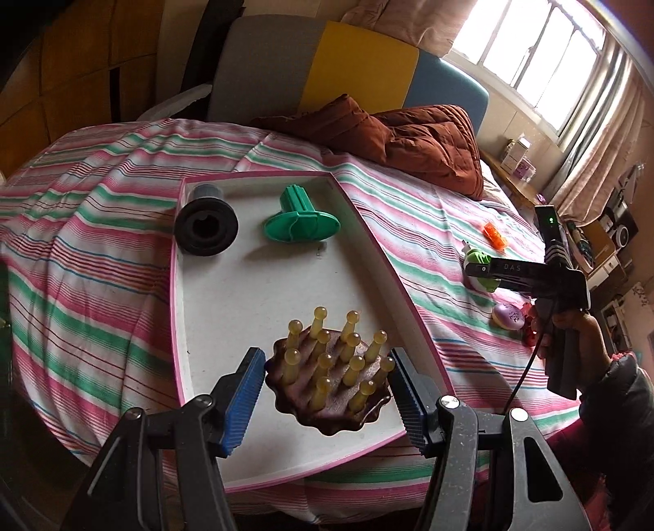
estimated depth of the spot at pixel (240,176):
10.4 in
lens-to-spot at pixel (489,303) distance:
11.9 in
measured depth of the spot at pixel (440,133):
19.6 in
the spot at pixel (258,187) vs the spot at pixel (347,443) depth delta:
5.0 in
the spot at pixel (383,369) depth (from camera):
4.0 in
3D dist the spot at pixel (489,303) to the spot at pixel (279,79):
38.2 in
